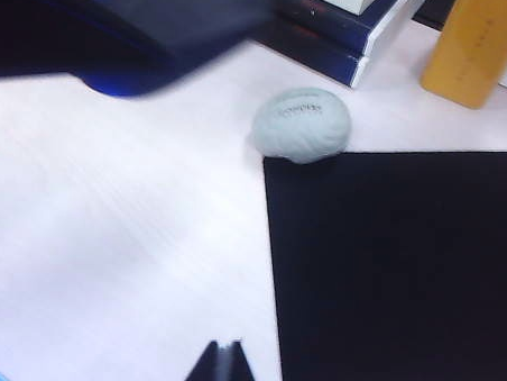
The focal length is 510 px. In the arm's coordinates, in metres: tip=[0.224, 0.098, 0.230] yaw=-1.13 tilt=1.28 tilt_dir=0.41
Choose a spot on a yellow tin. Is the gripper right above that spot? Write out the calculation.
Yellow tin: pixel (495, 6)
Where the gripper would land: below the picture
Gap right in the picture ≈ 0.180 m
Gap up in the picture ≈ 0.298 m
Picture right, in the arm's axes = (cos(yaw), sin(yaw)) = (cos(-1.13), sin(-1.13)) = (0.427, -0.904)
Picture up, in the arm's axes = (-sin(yaw), cos(yaw)) = (0.904, 0.427)
Move = gap right * picture right + gap up * picture up = 0.180 * (0.427, -0.904) + 0.298 * (0.904, 0.427) = (0.346, -0.035) m
Target = tip + move = (0.224, 0.098) + (0.346, -0.035) = (0.570, 0.063) m
Length of the move = sqrt(0.346^2 + (-0.035)^2) = 0.348 m
Lined up (within 0.02 m)? 0.348 >= 0.02, so no
